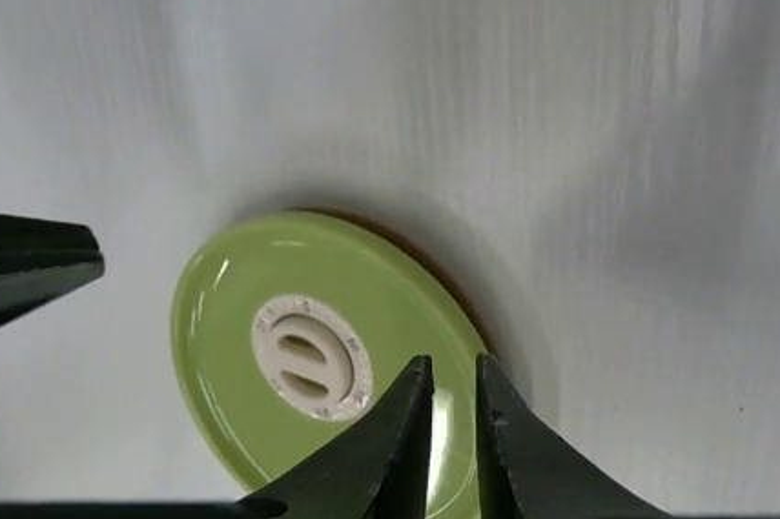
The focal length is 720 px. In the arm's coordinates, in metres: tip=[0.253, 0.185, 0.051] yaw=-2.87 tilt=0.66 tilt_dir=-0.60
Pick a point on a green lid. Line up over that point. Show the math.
Green lid: at (292, 294)
Going straight down, the gripper lands at: (523, 294)
Error right in the image ≈ -0.068 m
Error up in the image ≈ -0.011 m
Image right, in the arm's axes = (cos(yaw), sin(yaw)) = (cos(-2.87), sin(-2.87)) = (-0.963, -0.268)
Image up, in the arm's axes = (-sin(yaw), cos(yaw)) = (0.268, -0.963)
Move = error right * image right + error up * image up = -0.068 * (-0.963, -0.268) + (-0.011) * (0.268, -0.963) = (0.063, 0.029) m
Target = tip + move = (0.253, 0.185) + (0.063, 0.029) = (0.316, 0.214) m
Distance to move = sqrt(0.063^2 + 0.029^2) = 0.069 m
Already lined up (within 0.02 m)? 0.069 >= 0.02, so no
